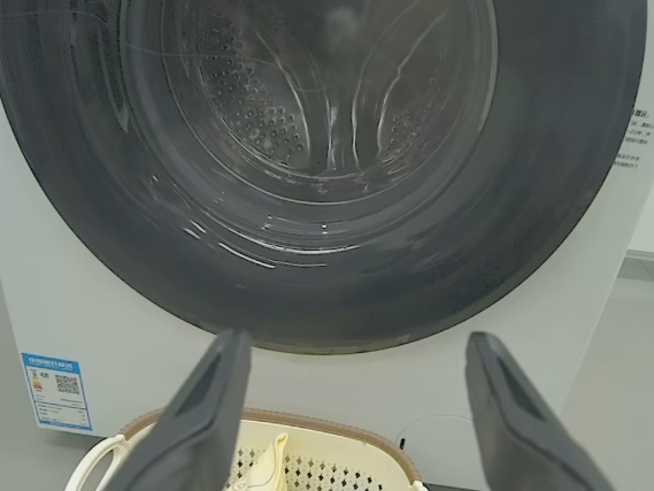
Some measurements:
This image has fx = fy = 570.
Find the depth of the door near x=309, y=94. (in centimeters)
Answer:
approximately 50.3 centimeters
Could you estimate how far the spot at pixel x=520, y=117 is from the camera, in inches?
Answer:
approximately 16.7 inches
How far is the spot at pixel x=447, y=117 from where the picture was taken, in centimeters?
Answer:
approximately 47.0 centimeters
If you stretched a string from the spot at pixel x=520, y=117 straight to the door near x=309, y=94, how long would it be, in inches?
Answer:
approximately 7.2 inches
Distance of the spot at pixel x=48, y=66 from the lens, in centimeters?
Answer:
approximately 45.1 centimeters
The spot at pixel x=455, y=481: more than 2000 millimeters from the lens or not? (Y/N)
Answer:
N
